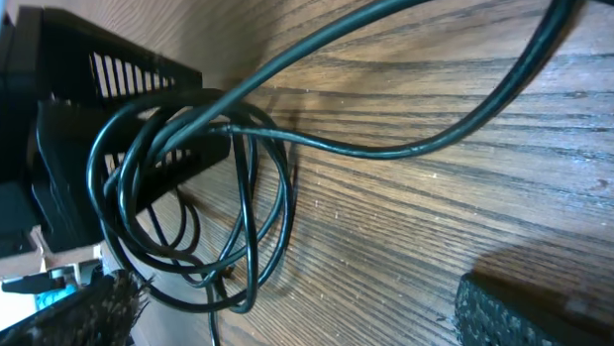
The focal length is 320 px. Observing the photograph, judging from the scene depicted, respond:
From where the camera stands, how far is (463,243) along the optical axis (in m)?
0.098

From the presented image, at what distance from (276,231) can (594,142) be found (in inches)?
5.36

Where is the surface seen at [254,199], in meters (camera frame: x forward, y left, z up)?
(0.189, 0.031, -0.016)

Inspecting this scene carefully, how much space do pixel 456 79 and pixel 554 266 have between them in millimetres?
56

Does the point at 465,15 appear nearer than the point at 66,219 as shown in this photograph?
Yes

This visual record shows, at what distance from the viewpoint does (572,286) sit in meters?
0.079

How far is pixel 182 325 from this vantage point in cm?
32.8

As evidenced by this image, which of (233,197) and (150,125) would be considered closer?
(150,125)

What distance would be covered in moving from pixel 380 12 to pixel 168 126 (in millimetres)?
88

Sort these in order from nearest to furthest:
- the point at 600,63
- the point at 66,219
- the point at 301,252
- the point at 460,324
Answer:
the point at 600,63 → the point at 460,324 → the point at 66,219 → the point at 301,252

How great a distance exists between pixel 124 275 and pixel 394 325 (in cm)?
9.5

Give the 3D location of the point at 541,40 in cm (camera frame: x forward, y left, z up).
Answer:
(7.7, -5.6, 3.2)

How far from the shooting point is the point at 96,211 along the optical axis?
0.127m

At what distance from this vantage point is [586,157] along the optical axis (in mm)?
74

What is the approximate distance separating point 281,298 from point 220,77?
139mm

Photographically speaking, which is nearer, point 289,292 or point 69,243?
point 69,243

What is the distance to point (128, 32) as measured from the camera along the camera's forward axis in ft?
1.169

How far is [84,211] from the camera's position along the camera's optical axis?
126mm

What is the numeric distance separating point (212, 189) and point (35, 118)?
120 mm

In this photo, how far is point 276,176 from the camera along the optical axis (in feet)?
0.554

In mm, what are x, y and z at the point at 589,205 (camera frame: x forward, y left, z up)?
(75, -66, -8)

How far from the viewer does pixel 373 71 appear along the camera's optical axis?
115 mm

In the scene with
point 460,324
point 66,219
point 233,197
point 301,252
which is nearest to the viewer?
point 460,324
